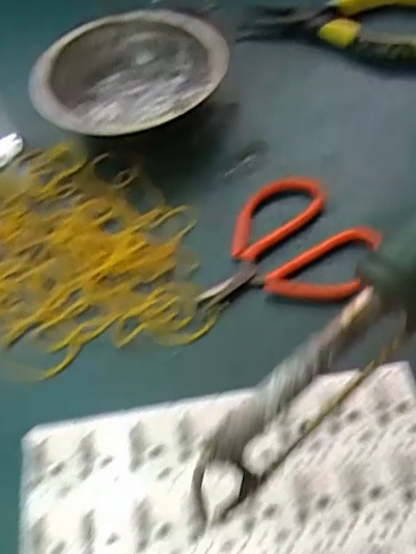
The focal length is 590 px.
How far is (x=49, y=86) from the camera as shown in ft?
1.369

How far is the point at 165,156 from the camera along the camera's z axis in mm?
418

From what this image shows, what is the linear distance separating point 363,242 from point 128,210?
0.500 feet

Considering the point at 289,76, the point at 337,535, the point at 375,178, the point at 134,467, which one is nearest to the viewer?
the point at 337,535

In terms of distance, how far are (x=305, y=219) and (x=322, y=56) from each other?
160mm

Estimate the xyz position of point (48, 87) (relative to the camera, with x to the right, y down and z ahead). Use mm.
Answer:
(-107, -126, 414)

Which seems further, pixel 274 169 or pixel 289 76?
pixel 289 76

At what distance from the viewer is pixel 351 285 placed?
33.4cm

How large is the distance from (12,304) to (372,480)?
231 mm

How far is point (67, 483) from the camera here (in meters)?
0.291

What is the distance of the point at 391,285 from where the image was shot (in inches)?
8.13

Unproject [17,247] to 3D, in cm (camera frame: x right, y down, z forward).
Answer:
(-12.1, -1.8, 38.3)

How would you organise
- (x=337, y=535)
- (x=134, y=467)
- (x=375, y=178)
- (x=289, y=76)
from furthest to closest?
(x=289, y=76)
(x=375, y=178)
(x=134, y=467)
(x=337, y=535)

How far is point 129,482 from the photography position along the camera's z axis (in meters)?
0.287

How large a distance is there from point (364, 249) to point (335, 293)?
3.7cm

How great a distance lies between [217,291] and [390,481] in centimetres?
14.4

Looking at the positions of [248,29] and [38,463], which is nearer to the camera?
[38,463]

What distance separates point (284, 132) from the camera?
427 millimetres

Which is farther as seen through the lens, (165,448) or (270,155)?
(270,155)

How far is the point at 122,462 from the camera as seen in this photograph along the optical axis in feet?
0.967

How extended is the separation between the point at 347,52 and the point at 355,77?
0.020 meters

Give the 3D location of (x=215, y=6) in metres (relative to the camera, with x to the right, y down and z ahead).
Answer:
(0.006, -0.214, 0.491)

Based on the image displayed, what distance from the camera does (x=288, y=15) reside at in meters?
0.472
